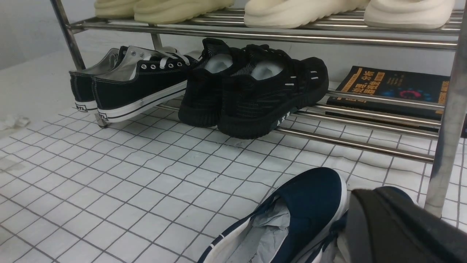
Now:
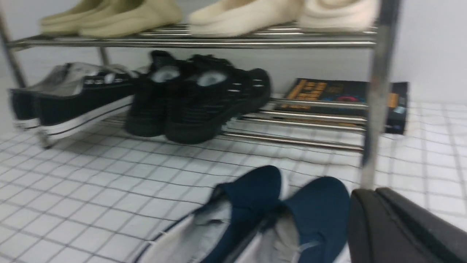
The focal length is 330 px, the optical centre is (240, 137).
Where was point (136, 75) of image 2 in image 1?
[188, 61]
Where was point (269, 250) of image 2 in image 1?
out of view
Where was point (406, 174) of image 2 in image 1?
out of view
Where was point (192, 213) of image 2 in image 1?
[249, 216]
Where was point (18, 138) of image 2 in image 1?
[76, 115]
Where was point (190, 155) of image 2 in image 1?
[241, 145]
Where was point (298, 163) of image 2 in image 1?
[355, 164]
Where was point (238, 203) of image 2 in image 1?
[296, 212]
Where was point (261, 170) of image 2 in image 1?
[318, 173]
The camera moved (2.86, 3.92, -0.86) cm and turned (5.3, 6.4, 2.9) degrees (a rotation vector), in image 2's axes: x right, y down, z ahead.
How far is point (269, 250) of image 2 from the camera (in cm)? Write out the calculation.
Match in image 1: out of view, so can't triangulate
Depth by eye ≈ 35.7 cm
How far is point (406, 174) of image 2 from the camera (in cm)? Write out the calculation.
Match in image 1: out of view, so can't triangulate
Depth by eye ≈ 50.0 cm
